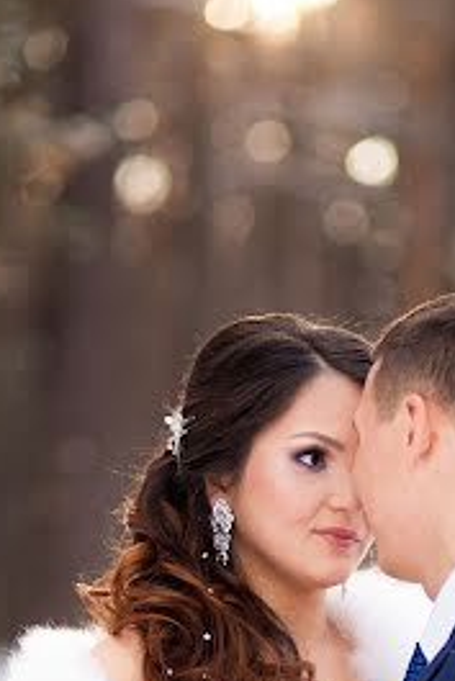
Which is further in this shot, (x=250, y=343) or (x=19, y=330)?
(x=19, y=330)

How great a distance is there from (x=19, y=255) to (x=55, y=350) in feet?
10.4

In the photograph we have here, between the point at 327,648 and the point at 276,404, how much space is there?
60cm

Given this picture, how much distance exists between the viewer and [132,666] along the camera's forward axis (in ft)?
11.1

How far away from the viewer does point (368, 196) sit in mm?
18003

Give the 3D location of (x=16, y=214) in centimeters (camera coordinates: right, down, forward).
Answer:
(-172, -103, 1453)

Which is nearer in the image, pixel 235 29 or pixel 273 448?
pixel 273 448

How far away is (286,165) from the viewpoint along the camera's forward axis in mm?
17973

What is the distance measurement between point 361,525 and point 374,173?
14.2m

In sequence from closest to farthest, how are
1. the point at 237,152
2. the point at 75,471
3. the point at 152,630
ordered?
the point at 152,630 → the point at 75,471 → the point at 237,152

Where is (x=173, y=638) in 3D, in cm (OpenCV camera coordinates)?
(-11, 60, 347)

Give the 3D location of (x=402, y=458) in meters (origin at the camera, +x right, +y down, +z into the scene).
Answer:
(0.28, 0.19, 2.76)

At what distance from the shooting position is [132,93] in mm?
13816

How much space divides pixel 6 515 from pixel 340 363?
12.4 metres

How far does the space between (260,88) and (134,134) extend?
213 cm

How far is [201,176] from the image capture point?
62.9 ft

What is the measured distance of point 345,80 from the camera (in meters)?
16.2

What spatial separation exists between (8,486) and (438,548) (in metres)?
13.3

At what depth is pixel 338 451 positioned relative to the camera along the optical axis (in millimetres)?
3656

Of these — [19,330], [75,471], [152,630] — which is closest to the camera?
[152,630]

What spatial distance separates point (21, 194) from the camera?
1446 cm

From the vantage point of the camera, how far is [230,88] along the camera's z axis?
19974 mm

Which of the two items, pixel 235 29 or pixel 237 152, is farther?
pixel 237 152
